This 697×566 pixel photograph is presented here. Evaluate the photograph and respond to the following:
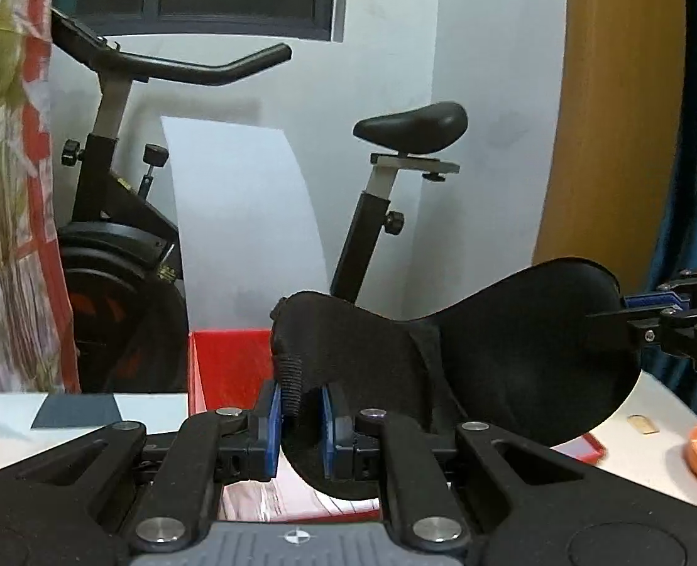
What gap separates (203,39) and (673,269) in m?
1.25

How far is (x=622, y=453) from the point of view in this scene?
488 millimetres

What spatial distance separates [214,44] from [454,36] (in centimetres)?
61.7

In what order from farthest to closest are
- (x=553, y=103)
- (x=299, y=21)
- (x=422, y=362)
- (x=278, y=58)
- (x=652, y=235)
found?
1. (x=299, y=21)
2. (x=652, y=235)
3. (x=553, y=103)
4. (x=278, y=58)
5. (x=422, y=362)

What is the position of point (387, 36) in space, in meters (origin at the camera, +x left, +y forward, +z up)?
(-0.118, 1.136, 0.657)

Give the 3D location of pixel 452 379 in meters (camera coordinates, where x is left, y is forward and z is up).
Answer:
(-0.058, 0.250, -0.053)

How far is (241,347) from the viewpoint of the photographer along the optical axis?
434 mm

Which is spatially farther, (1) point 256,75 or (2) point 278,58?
(1) point 256,75

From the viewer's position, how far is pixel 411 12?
1122mm

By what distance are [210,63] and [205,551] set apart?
1.20 meters

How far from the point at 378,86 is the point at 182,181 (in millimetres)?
621

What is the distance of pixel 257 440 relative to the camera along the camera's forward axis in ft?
0.35

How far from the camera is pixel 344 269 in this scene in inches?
41.14

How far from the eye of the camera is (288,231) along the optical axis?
39.47 inches

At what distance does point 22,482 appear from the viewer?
5.9 cm

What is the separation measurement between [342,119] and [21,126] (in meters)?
0.83

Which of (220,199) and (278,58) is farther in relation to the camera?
(220,199)

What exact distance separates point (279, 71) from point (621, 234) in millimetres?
886

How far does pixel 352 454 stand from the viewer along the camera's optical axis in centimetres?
10.2

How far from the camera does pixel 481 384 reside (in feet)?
0.79

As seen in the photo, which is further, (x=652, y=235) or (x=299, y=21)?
(x=299, y=21)

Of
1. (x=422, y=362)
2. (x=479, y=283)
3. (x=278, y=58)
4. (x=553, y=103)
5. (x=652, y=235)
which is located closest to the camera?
(x=422, y=362)

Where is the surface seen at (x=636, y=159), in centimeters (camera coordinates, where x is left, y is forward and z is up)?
(-56.7, 76.8, 23.6)
